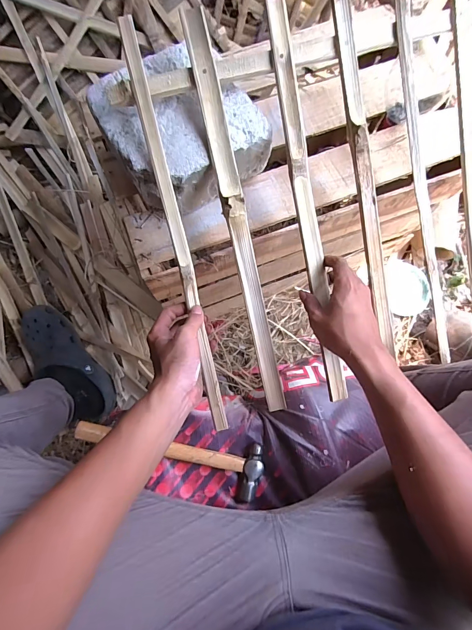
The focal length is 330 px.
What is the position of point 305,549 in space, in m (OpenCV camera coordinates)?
(0.072, 0.243, 0.343)

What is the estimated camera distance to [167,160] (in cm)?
41.8

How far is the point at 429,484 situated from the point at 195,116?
49.1 cm

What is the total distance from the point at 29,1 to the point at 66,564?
1.114 meters

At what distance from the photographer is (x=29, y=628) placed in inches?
9.04

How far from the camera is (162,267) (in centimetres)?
49.6

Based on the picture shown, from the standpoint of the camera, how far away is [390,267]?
84.0 centimetres

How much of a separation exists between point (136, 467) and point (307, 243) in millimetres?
331

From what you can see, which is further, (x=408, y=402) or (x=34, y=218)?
(x=34, y=218)

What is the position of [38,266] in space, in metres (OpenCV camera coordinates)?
(-0.500, -0.124, 0.840)

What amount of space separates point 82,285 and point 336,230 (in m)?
0.601

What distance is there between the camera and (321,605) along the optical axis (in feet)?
1.047

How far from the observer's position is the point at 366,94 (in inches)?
22.17

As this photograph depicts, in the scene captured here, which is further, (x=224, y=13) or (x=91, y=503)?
(x=224, y=13)

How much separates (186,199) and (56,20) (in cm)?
75.9

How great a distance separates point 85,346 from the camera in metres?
0.746

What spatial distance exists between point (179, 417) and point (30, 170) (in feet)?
2.820

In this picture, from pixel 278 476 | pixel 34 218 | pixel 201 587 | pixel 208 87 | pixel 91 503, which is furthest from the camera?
pixel 34 218

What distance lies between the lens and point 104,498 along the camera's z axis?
28.7cm

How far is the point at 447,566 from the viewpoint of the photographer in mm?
293

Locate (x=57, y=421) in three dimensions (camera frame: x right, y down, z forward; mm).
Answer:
(-300, 178, 557)

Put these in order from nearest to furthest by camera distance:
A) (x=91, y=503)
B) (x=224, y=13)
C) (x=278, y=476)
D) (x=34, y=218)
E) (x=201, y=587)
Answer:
(x=91, y=503), (x=201, y=587), (x=278, y=476), (x=34, y=218), (x=224, y=13)

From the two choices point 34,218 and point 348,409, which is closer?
point 348,409
